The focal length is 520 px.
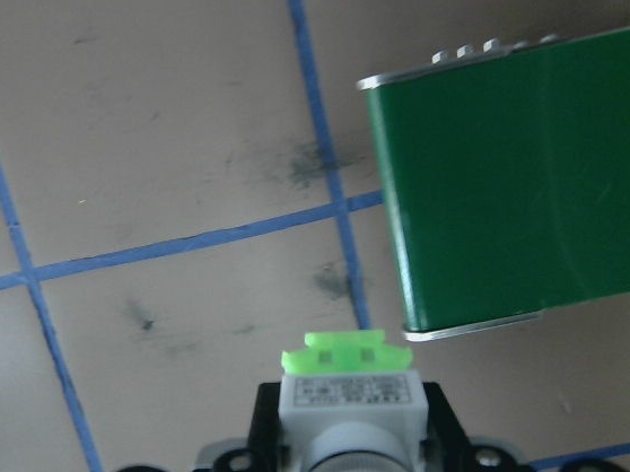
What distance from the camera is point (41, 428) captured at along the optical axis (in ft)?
1.409

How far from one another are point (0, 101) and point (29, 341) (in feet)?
0.608

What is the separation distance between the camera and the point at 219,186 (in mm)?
379

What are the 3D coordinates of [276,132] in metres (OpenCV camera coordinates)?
(-0.028, -0.073, 0.369)

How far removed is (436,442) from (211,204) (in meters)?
0.284

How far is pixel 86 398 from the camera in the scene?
42.2 cm

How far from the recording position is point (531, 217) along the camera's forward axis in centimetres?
30.9

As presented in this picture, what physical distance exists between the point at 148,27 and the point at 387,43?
0.542 feet

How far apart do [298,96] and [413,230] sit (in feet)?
0.421

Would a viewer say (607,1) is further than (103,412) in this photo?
No

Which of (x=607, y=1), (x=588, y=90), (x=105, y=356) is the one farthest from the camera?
(x=105, y=356)

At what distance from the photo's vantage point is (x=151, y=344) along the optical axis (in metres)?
0.409

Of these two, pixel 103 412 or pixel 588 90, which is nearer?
pixel 588 90

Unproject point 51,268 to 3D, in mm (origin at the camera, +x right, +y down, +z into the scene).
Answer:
(-201, 25, 398)

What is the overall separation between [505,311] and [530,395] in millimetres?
129

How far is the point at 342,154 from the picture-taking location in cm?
37.1

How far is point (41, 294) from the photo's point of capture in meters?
0.403

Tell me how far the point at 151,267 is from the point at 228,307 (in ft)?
0.215

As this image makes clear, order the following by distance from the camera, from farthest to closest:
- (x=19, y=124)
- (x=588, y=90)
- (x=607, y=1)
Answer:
(x=19, y=124)
(x=607, y=1)
(x=588, y=90)

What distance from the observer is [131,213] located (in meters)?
0.386

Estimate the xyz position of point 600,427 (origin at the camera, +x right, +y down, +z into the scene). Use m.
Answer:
(0.223, 0.150, 0.414)

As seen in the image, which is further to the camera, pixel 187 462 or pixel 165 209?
pixel 187 462

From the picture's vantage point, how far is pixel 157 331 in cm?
40.7
